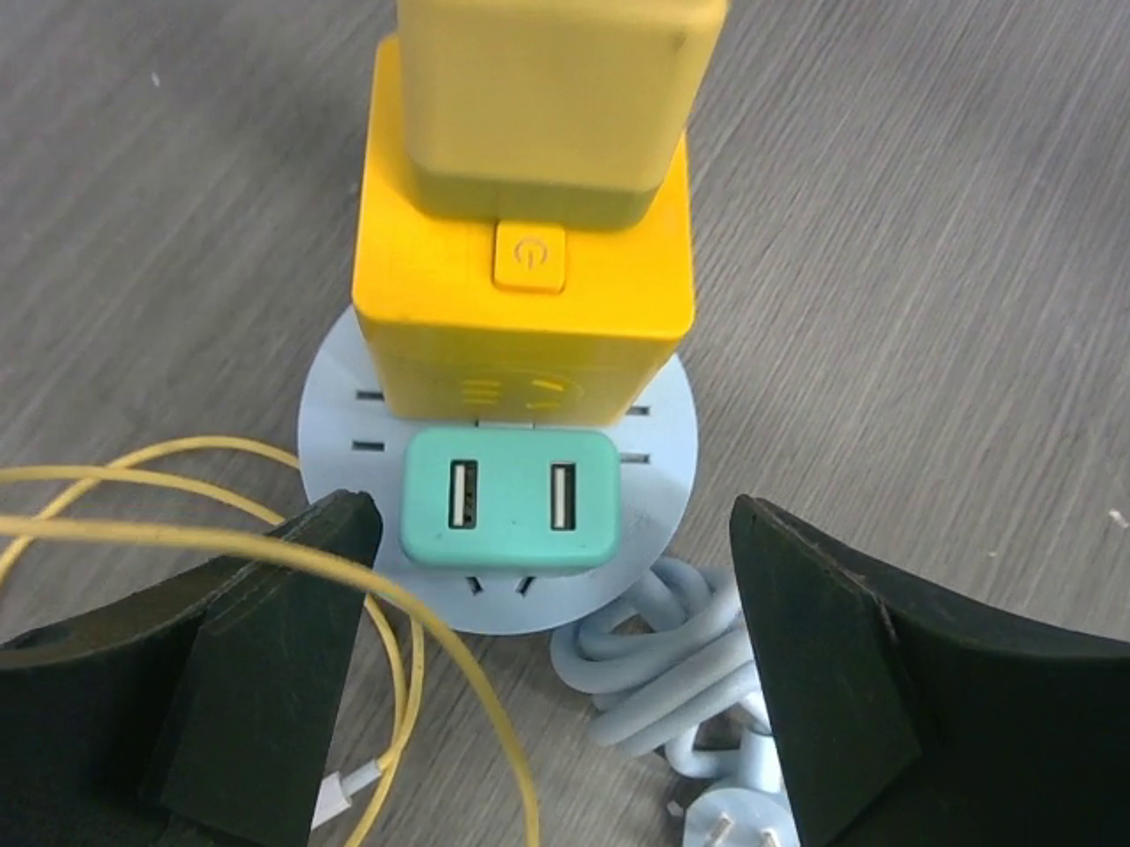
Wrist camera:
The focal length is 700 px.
Starting at the plug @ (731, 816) in the picture, which direction, left or right, leads horizontally to the yellow cube @ (516, 322)?
left
Loading items starting from the right side of the image, is the plug loaded before or after the teal USB charger?
before
Cropping in from just one edge, from which edge, top or bottom, would the yellow cube @ (516, 322) survive longer than the plug?
bottom
If the picture were flipped upside down, would the yellow cube @ (516, 322) be above the plug?
no
